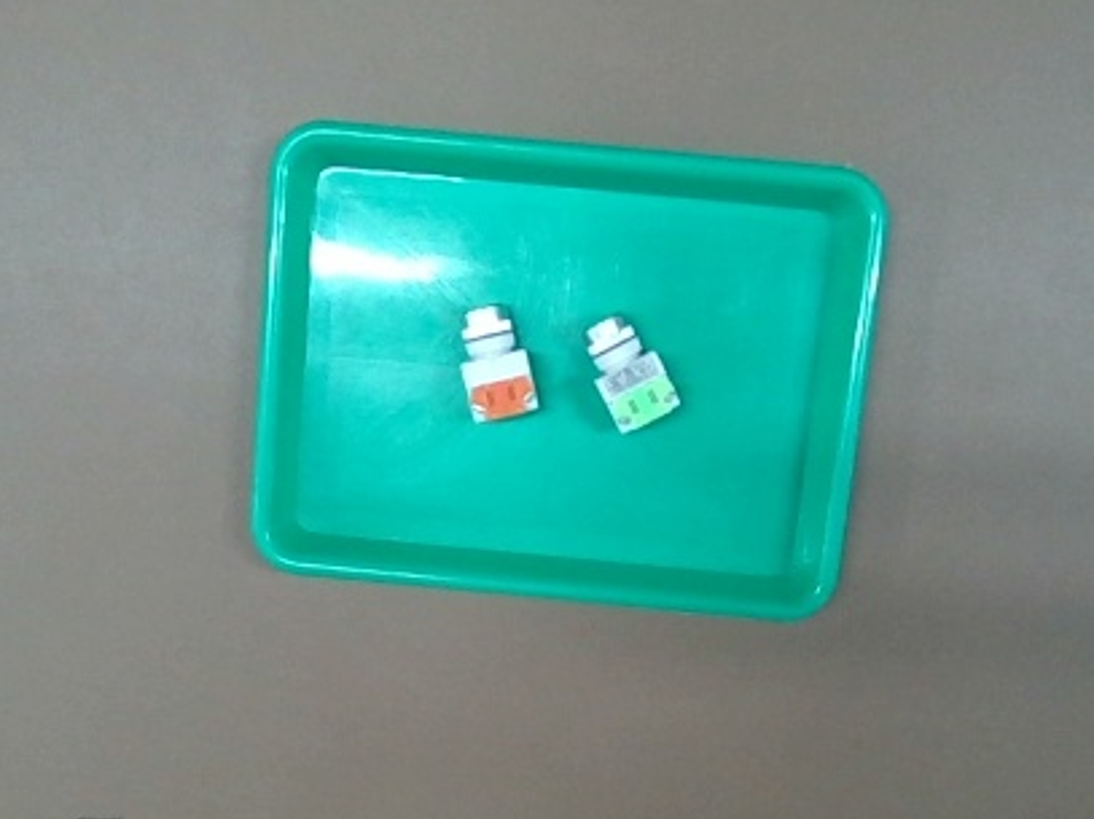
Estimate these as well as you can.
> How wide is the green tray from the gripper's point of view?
Around 33.5 cm
